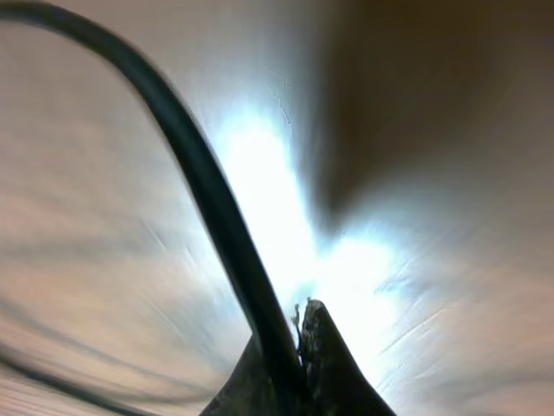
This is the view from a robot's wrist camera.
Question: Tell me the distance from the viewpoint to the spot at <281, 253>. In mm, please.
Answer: It's 114 mm away.

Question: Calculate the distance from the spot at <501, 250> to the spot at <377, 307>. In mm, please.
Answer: Looks like 38 mm.

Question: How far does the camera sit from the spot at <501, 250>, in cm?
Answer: 9.8 cm.

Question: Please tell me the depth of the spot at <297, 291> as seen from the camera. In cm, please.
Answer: About 11.9 cm.

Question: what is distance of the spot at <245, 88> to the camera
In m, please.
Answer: Its depth is about 0.093 m.

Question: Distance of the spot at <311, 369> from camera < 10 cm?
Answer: yes

